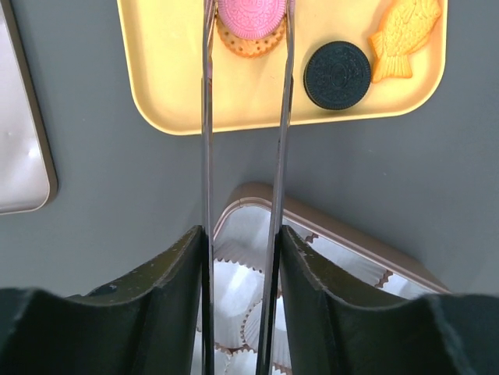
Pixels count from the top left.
Q: Give your best guess for how wide the black cookie at pixel (337, 77) is. Tell me briefly.
A: About 0.046 metres.
Q: Compute the depth of the pink cookie at pixel (252, 19) in camera coordinates. Tell me briefly.
A: 0.200 metres.
Q: What's the distance between the black cookie at pixel (337, 77) and the fish-shaped orange cookie at pixel (408, 23)? Tell me briefly.
A: ~0.055 metres
